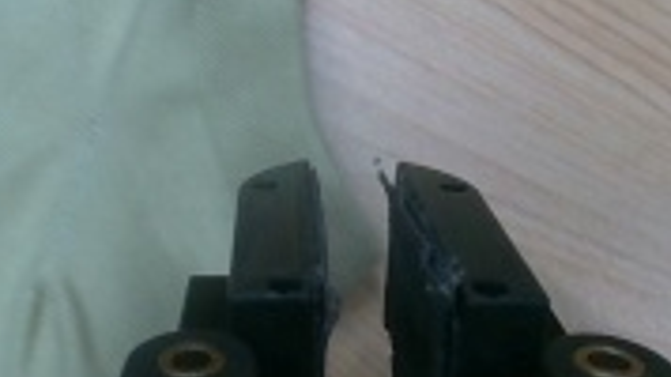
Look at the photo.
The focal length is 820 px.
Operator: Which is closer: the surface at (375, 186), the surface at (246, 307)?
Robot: surface at (246, 307)
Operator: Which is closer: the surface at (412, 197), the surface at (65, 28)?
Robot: surface at (412, 197)
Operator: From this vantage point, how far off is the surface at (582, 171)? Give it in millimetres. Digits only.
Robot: 141
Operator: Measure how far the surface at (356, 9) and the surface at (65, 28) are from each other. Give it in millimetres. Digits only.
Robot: 54
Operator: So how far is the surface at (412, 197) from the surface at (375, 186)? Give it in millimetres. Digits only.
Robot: 39
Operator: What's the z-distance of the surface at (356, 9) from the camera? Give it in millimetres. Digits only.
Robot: 153
